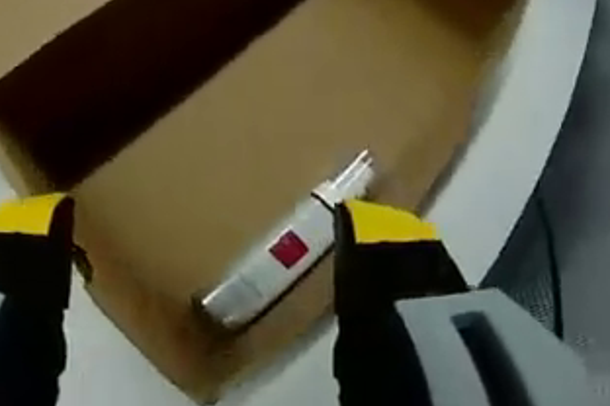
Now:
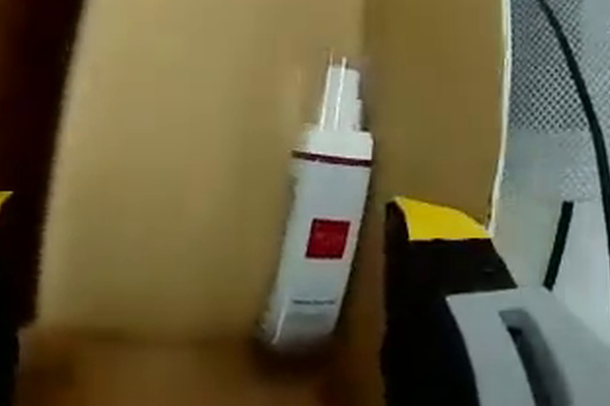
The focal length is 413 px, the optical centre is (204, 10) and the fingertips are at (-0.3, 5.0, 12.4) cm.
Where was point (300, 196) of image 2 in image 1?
[291, 218]
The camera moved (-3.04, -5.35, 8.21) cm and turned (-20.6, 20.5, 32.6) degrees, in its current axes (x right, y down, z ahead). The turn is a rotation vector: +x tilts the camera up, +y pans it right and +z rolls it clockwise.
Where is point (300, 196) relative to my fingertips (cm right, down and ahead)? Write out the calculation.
In image 1: (291, 218)
Lens distortion: noticeable, but triangulation still works here
Corrected for the turn = (291, 218) rotated by (20.6, -20.5, -32.6) degrees = (194, 26)
Disparity in y = 26 − 196 = -170 px
Pixels from centre = 26 − 10 = 16 px
Depth = (focal length × move down − pixels from centre × move ahead) / disparity = (413 × (-5.35) − 16 × 8.21) / (-170) = (-2209.55 − 131.36) / (-170) = -2340.91 / (-170) = 13.8 cm
Right of the camera ≈ 3.5 cm
Down from the camera ≈ 6.8 cm
Offset = (right, down, depth) − fingertips = (3.5, 6.8, 13.8) − (-0.3, 5.0, 12.4) = (3.8, 1.8, 1.4) cm
Between the fingers? maybe
